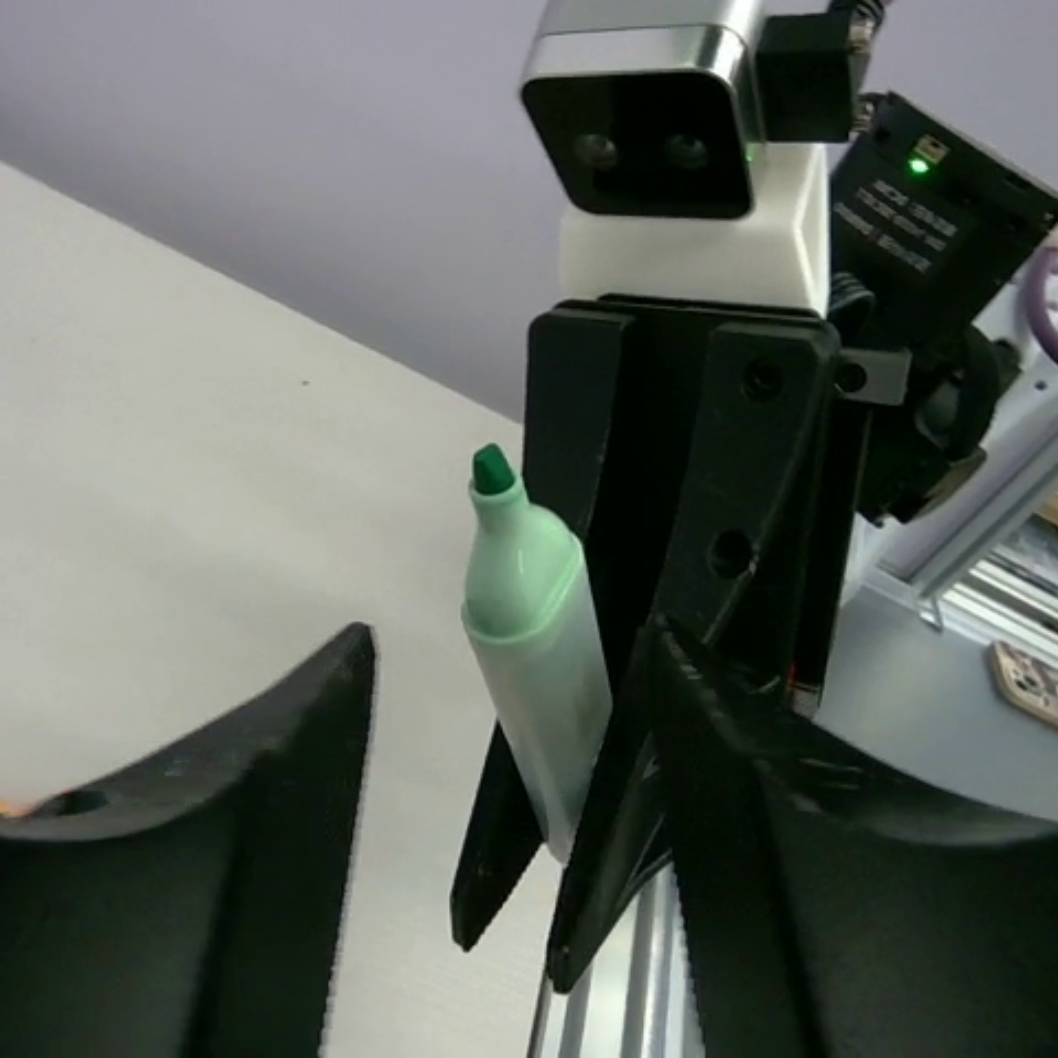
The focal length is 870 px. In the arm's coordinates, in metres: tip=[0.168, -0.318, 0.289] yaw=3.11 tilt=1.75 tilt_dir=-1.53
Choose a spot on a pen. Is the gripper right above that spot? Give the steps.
Pen: pixel (536, 662)
Where the gripper would land: (505, 641)
Gap right in the picture ≈ 0.001 m
Gap up in the picture ≈ -0.014 m
Picture right, in the arm's axes = (cos(yaw), sin(yaw)) = (cos(3.11), sin(3.11)) = (-1.000, 0.032)
Picture up, in the arm's axes = (-sin(yaw), cos(yaw)) = (-0.032, -1.000)
Move = gap right × picture right + gap up × picture up = 0.001 × (-1.000, 0.032) + (-0.014) × (-0.032, -1.000) = (-0.001, 0.014) m
Goal = tip + move = (0.168, -0.318) + (-0.001, 0.014) = (0.167, -0.304) m
Length of the move = √((-0.001)² + 0.014²) = 0.014 m
Lined up (within 0.02 m)? 0.014 < 0.02, so yes
